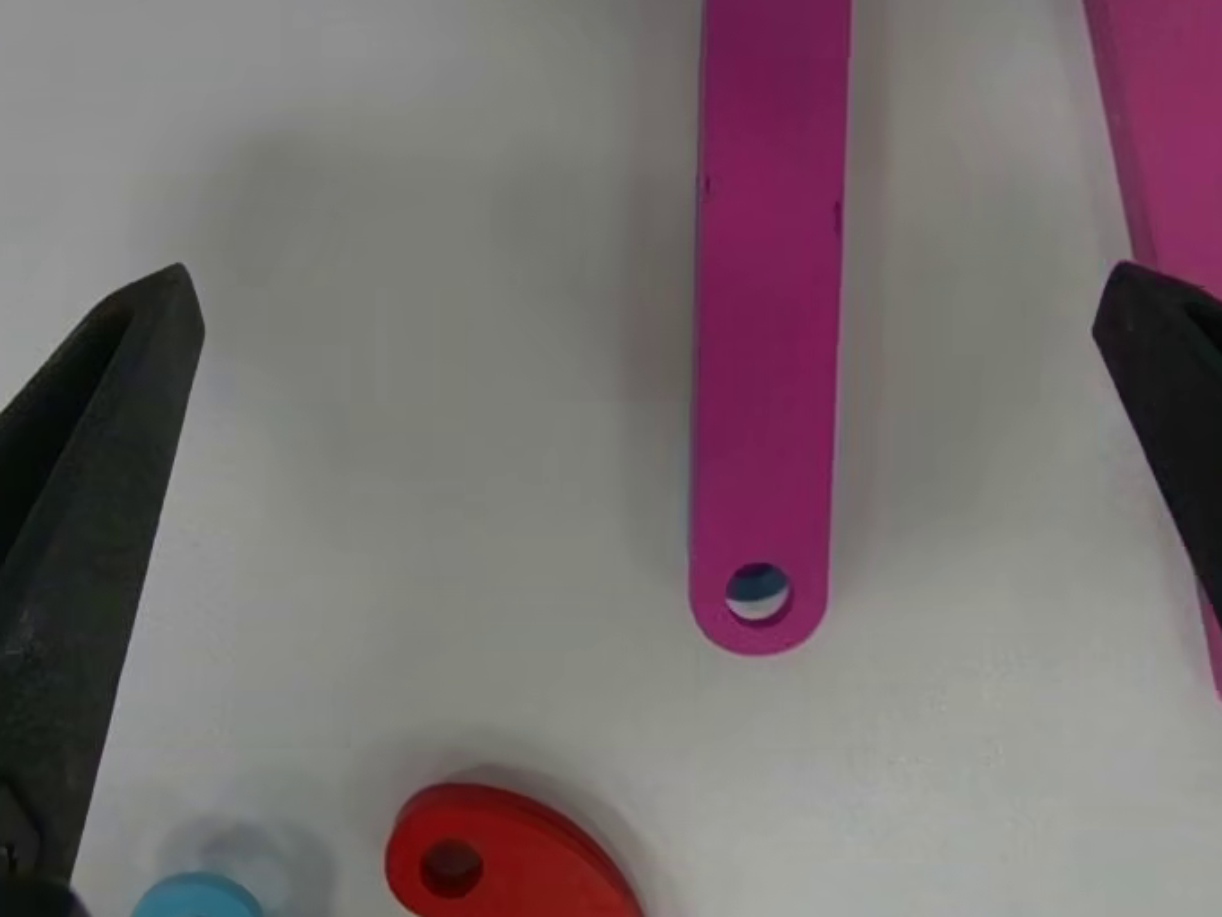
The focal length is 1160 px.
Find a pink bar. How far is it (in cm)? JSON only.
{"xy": [775, 15], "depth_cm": 15.7}
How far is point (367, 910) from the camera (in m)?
0.18
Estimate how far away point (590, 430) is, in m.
0.17
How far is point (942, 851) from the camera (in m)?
0.18
